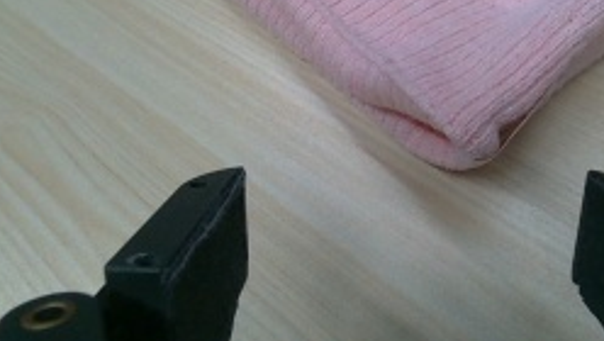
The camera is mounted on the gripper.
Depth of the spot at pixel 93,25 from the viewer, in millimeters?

203

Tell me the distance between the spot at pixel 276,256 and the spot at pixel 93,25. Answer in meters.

0.120

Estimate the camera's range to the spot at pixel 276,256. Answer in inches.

5.6

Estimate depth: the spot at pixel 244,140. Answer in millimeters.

162

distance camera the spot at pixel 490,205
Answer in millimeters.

133

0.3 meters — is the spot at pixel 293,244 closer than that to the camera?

Yes

